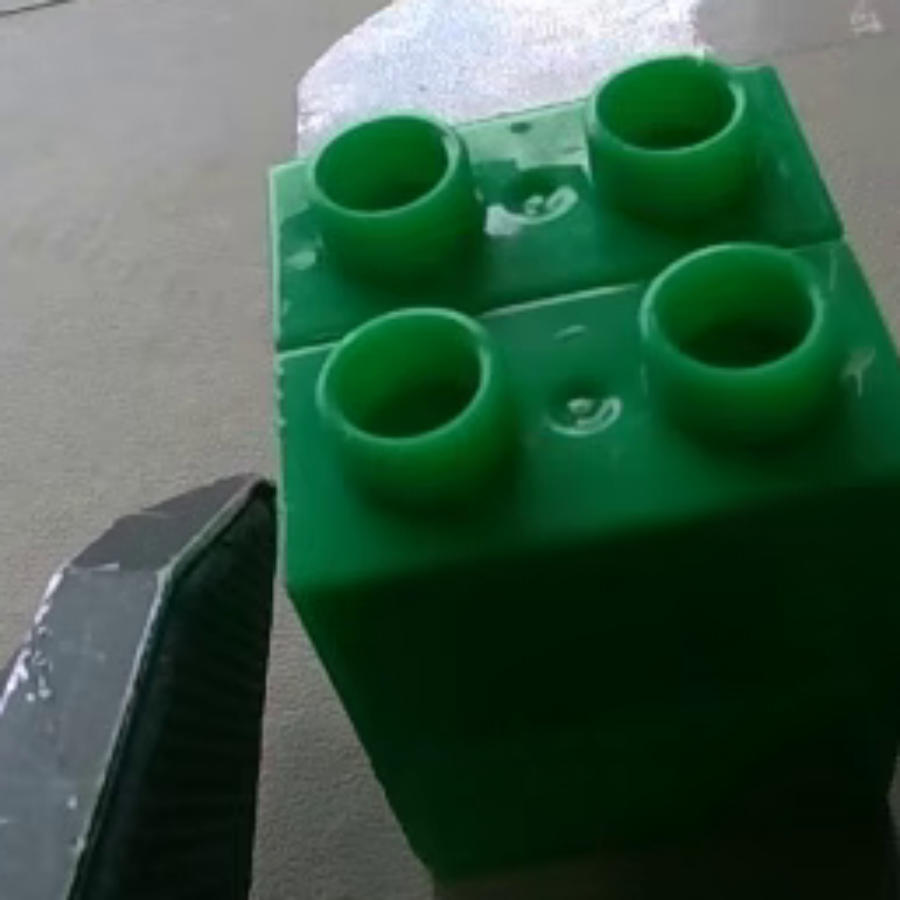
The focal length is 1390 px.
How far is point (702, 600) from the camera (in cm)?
7.8
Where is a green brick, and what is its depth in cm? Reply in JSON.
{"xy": [481, 218], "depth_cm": 9.1}
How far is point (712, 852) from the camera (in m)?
0.095
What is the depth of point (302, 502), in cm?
7.7
